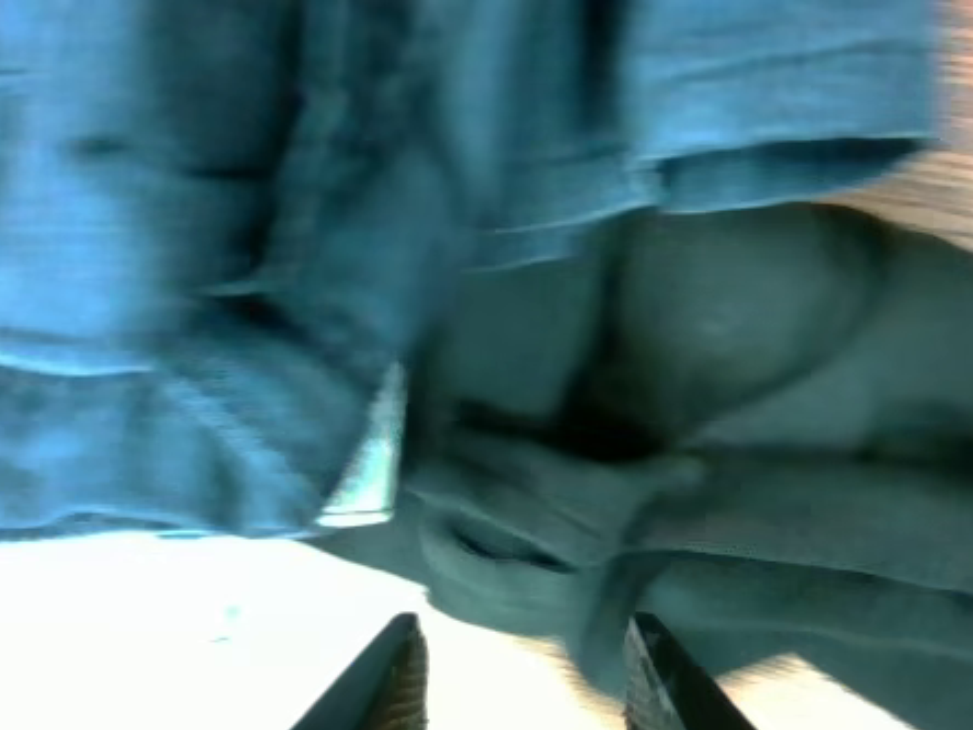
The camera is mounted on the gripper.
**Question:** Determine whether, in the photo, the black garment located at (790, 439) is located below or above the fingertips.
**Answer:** above

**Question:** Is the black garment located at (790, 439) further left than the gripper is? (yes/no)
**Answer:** no

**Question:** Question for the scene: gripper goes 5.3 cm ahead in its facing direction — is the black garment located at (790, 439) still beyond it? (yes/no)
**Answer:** yes

